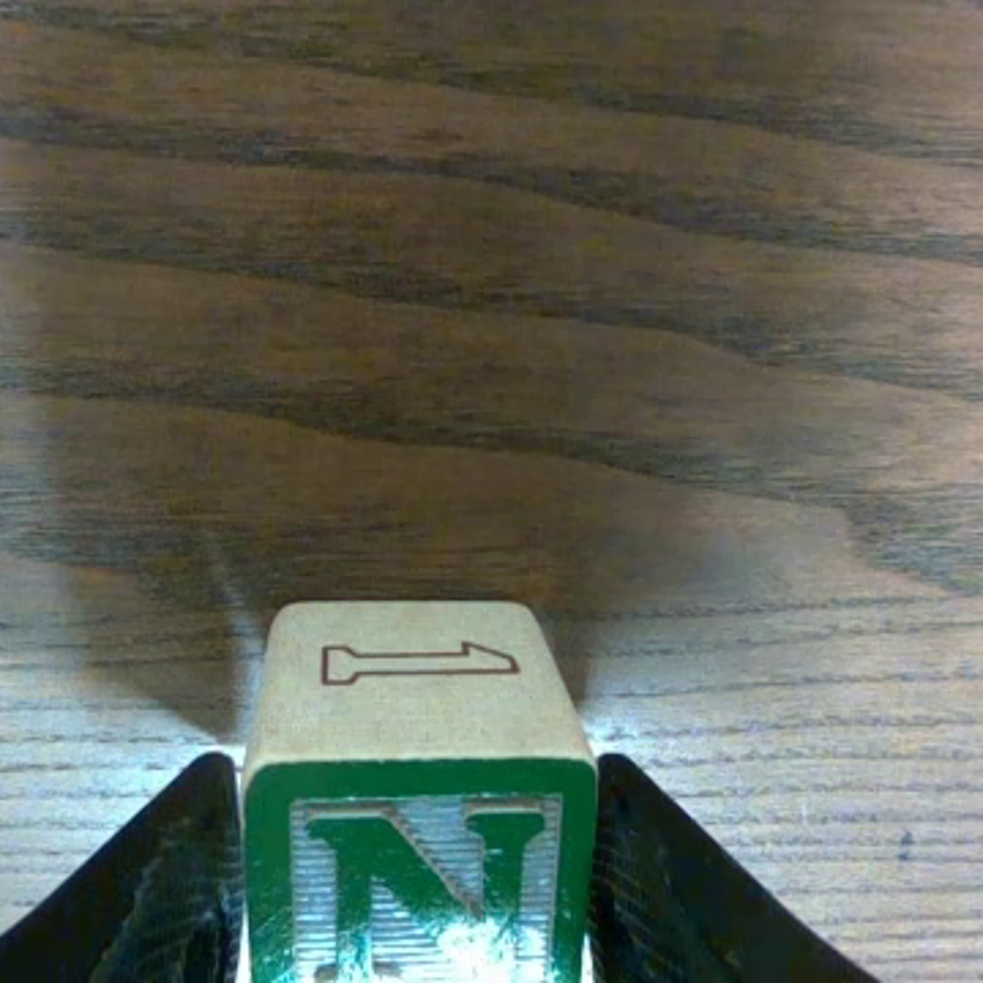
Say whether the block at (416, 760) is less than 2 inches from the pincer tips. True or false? true
